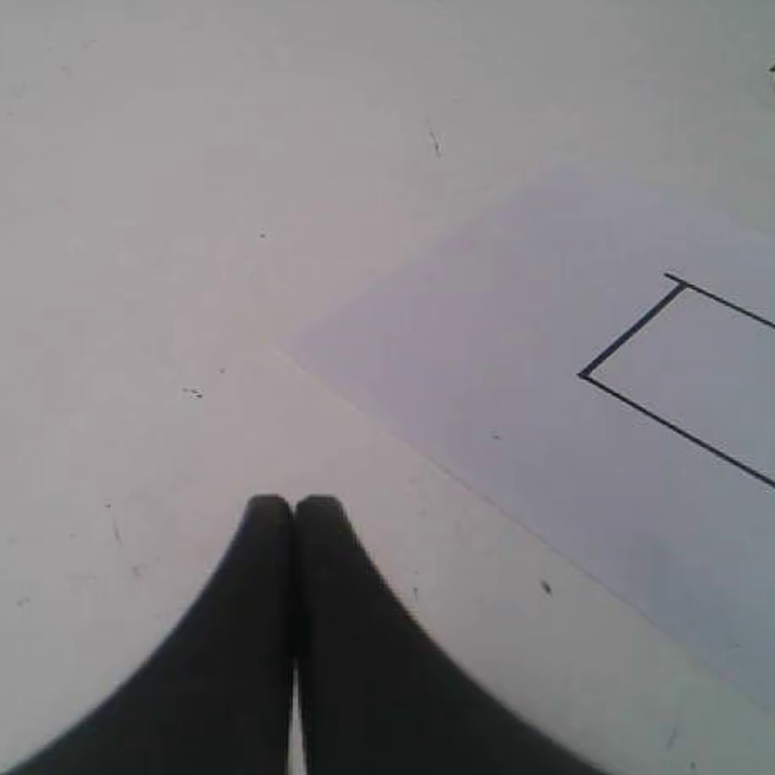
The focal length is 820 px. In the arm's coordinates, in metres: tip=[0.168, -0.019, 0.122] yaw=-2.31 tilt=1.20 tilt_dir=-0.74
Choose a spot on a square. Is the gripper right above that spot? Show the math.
Square: at (712, 382)
Where the gripper would land: below the picture
Error right in the picture: about 0.164 m
Error up in the picture: about 0.158 m
Picture right, in the arm's axes = (cos(yaw), sin(yaw)) = (cos(-2.31), sin(-2.31)) = (-0.674, -0.739)
Picture up, in the arm's axes = (-sin(yaw), cos(yaw)) = (0.739, -0.674)
Move = error right * picture right + error up * picture up = 0.164 * (-0.674, -0.739) + 0.158 * (0.739, -0.674) = (0.006, -0.228) m
Goal = tip + move = (0.168, -0.019) + (0.006, -0.228) = (0.174, -0.247) m
Length of the move = sqrt(0.006^2 + (-0.228)^2) = 0.228 m
Lined up (within 0.02 m)? 0.228 >= 0.02, so no
